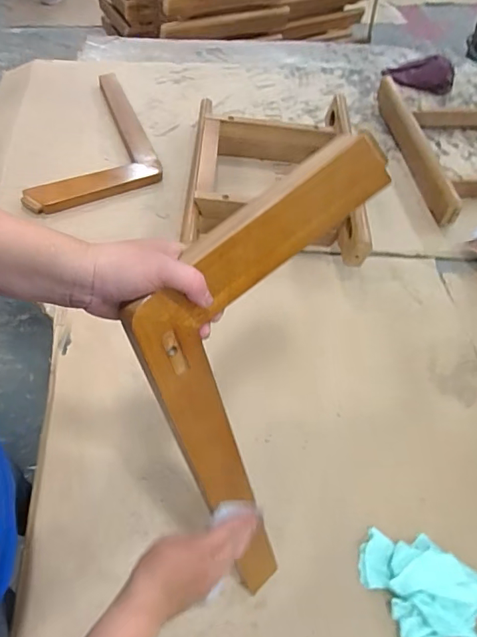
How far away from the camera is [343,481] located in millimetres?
693

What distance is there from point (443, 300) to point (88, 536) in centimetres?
75.4

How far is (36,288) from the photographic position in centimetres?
35.1

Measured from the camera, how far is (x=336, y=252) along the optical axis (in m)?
0.957

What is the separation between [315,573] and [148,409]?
323 mm

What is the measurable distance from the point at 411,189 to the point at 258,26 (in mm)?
949

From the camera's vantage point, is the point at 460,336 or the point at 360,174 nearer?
the point at 360,174

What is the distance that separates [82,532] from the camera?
60.0cm

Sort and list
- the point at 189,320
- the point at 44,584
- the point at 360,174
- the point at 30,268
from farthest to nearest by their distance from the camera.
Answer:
the point at 44,584
the point at 360,174
the point at 189,320
the point at 30,268

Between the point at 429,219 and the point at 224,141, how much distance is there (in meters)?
0.486

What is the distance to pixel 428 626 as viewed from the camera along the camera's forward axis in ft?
1.934

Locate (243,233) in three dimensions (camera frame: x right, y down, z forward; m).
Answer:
(0.002, -0.070, 0.386)

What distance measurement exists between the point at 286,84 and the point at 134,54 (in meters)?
0.467

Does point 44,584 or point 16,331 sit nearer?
point 44,584

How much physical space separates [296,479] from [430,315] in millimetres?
420

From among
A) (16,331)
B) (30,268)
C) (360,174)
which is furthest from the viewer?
(16,331)

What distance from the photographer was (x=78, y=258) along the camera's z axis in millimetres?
339

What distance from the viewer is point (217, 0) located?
4.969ft

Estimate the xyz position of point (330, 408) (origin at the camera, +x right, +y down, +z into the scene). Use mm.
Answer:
(143, 147, 757)

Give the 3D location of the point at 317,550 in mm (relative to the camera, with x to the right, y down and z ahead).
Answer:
(104, 318, 635)

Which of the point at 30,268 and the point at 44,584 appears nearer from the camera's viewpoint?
the point at 30,268

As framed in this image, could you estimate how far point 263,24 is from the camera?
5.416 feet

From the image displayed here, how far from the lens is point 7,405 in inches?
52.83
